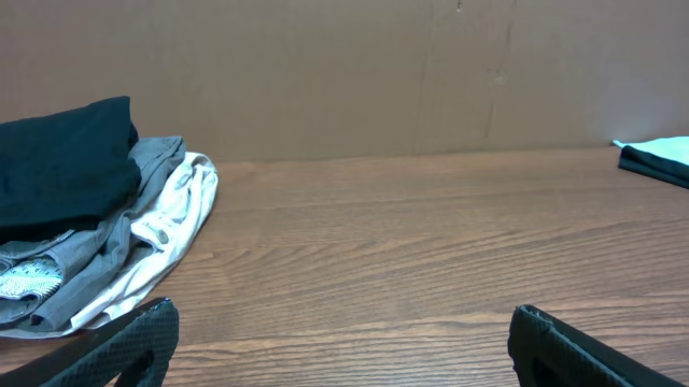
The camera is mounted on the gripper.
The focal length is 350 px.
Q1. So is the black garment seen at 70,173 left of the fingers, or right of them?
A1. left

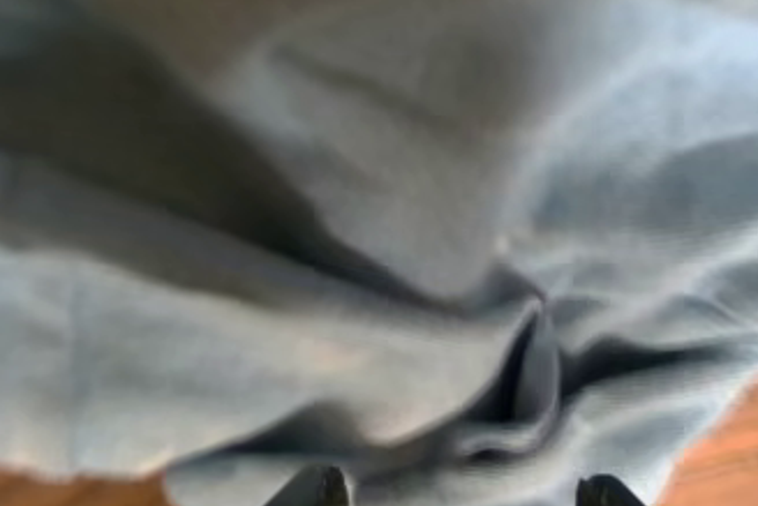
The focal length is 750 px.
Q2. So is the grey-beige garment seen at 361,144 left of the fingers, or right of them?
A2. left

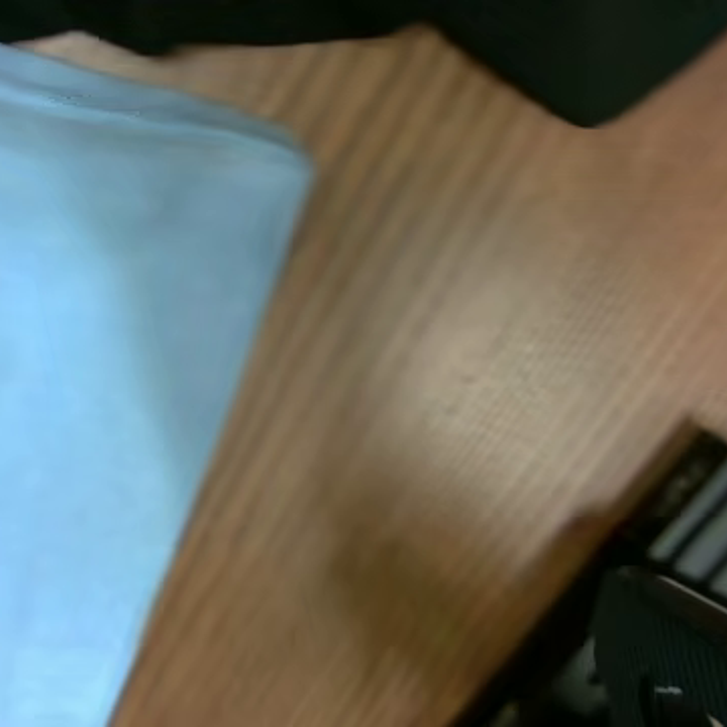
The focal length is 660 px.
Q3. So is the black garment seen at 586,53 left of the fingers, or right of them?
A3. right

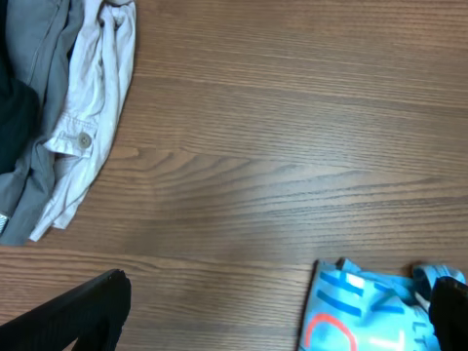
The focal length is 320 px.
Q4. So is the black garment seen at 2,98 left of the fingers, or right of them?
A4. left

